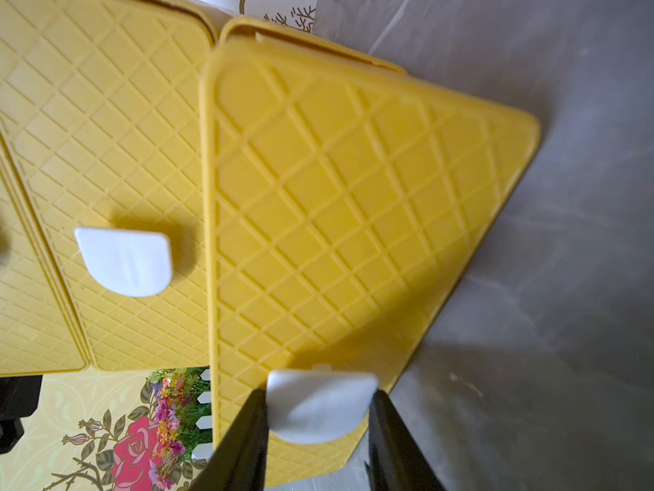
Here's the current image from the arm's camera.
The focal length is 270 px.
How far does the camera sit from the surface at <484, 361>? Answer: ~78 mm
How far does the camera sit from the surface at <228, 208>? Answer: ~57 mm
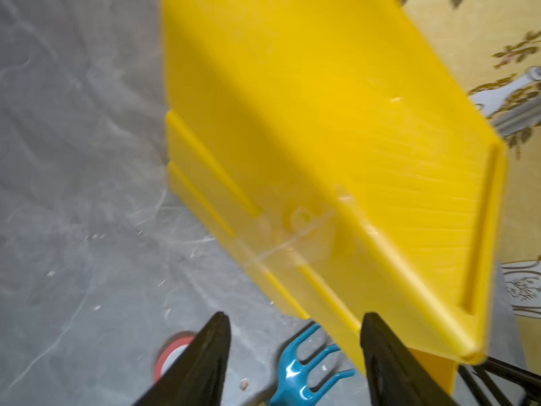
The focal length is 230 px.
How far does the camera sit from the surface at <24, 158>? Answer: ~253 mm
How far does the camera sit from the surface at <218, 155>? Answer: ~151 mm
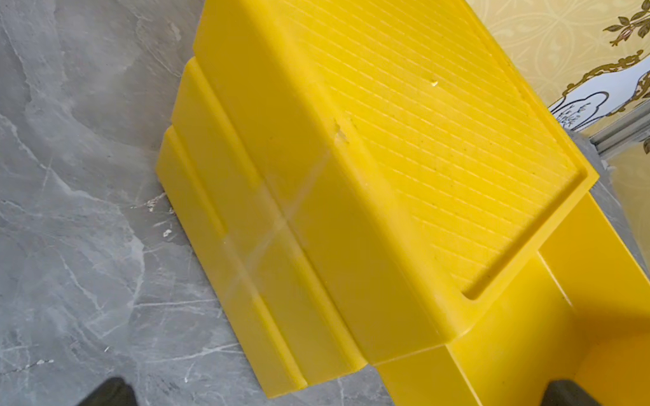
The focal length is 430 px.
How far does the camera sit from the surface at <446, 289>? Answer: ~182 mm
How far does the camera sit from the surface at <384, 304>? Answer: ~200 mm
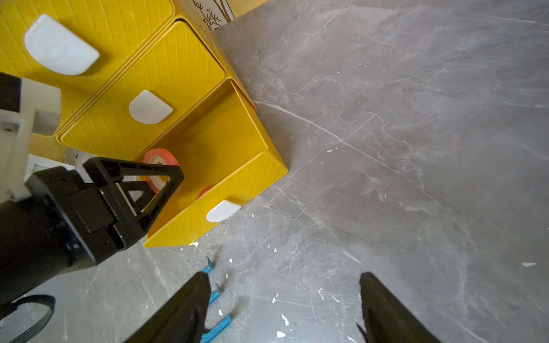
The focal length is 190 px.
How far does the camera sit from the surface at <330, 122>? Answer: ~256 mm
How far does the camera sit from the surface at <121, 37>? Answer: ~175 mm
